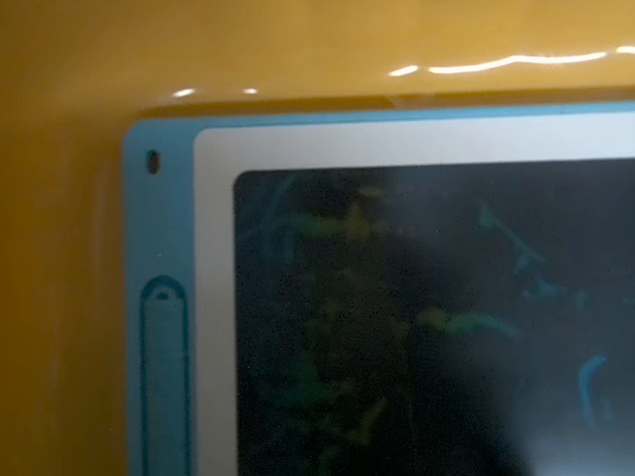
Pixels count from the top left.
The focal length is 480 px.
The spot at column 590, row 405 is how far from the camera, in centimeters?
Roughly 9.8 centimeters
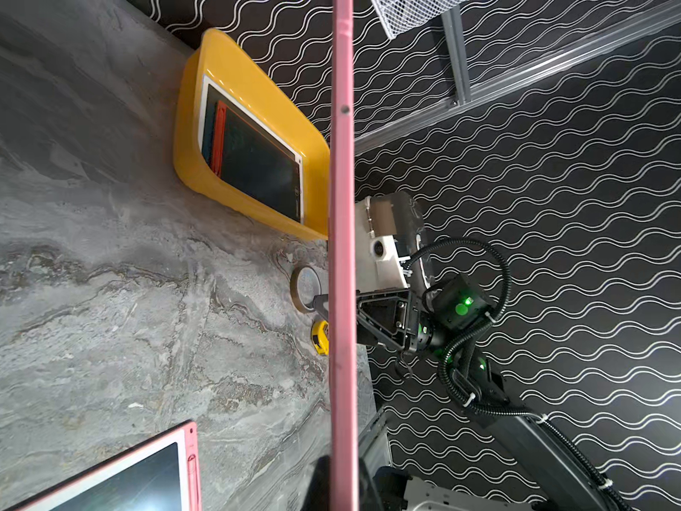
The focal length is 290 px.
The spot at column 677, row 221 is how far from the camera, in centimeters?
Roughly 54.1 centimeters
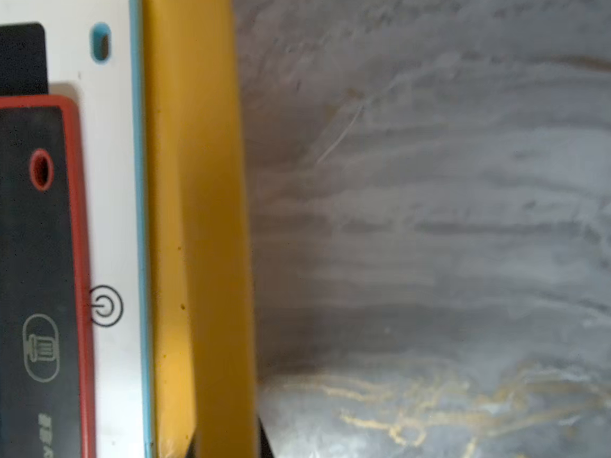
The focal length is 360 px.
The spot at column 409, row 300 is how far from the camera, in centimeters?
Roughly 10.8 centimeters
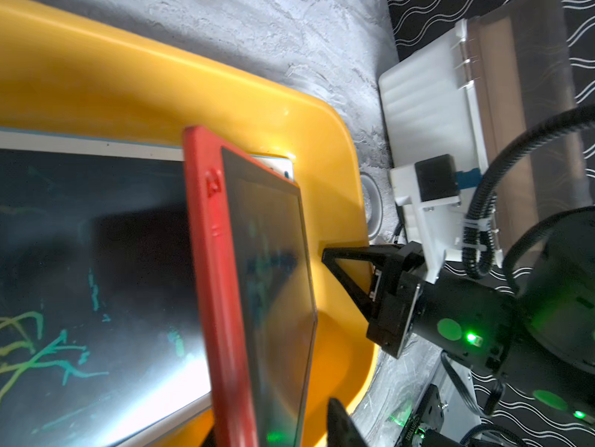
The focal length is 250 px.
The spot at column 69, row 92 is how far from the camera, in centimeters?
Roughly 12.9 centimeters
